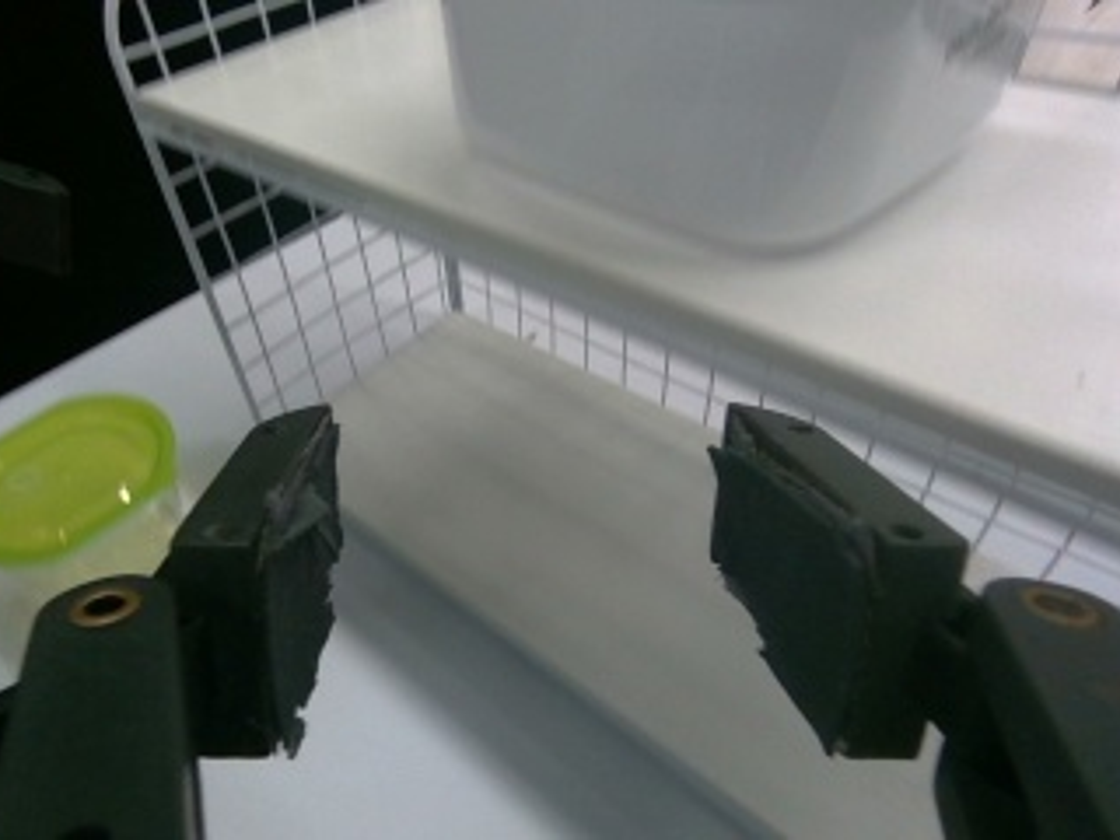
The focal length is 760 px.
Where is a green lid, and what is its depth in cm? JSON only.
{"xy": [82, 463], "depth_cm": 35.6}
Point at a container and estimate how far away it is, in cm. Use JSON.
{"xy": [740, 117], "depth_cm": 14.0}
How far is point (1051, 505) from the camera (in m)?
0.12
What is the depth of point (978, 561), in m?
0.31
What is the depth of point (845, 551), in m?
0.07
